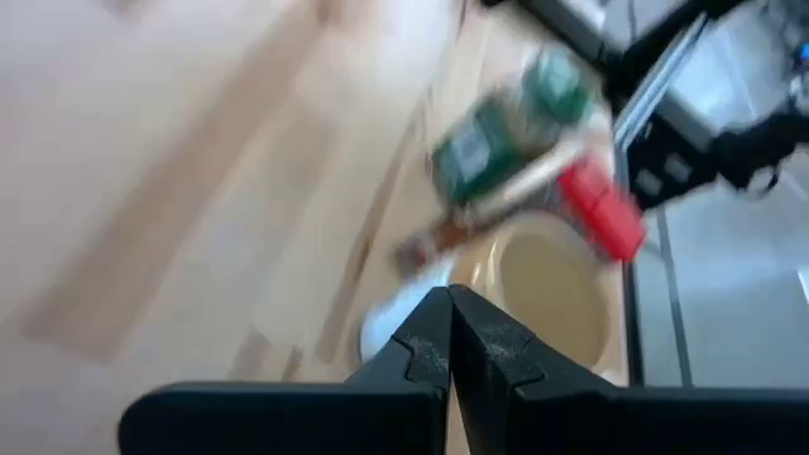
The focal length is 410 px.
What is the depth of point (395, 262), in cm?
25.0
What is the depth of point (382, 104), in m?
0.302
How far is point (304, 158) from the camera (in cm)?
24.7
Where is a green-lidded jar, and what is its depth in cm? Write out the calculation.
Location: (507, 133)
Edges: (435, 184), (581, 75)
Size in the image = √((581 - 435)² + (184 - 75)²) = 182 px
Actual size ≈ 11.3 cm
Distance = focal length × actual size / size in the image = 410 × 11.3 / 182 = 25.5 cm
